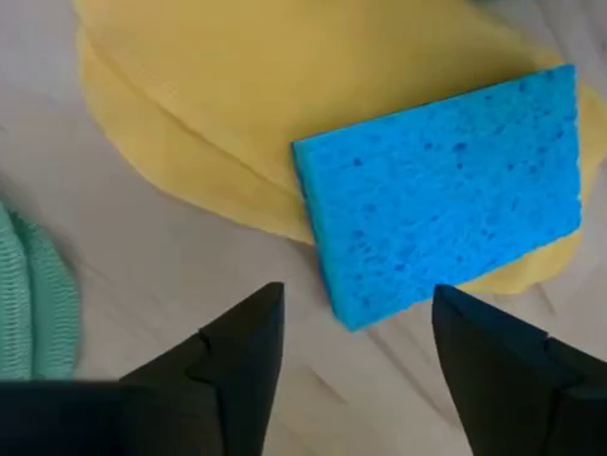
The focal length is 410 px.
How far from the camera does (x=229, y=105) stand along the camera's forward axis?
123mm

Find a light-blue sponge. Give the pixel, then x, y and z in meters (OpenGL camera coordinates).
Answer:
(448, 190), at (0.048, 0.012, -0.134)

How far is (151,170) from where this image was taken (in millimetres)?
122

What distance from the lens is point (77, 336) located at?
12.4cm

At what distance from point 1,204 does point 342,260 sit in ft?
0.312

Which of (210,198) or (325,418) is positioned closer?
(210,198)

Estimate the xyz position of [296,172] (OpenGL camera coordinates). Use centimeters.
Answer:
(-0.2, 1.8, -13.4)

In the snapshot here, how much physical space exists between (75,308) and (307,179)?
78 millimetres

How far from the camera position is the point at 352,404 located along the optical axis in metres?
0.160

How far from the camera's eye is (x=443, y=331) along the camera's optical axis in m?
0.096

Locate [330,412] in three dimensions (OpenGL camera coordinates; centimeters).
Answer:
(1.1, -7.1, -15.8)

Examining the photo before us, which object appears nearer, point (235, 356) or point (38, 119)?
point (235, 356)

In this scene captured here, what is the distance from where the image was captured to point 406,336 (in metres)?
0.163

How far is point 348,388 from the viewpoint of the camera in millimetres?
159

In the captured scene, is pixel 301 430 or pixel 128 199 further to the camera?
pixel 301 430

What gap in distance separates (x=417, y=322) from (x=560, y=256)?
0.076 metres

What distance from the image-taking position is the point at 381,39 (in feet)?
0.427

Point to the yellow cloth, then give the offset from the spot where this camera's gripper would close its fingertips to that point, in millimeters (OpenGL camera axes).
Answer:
(233, 88), offset (-36, 60, -13)

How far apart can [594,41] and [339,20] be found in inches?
4.76
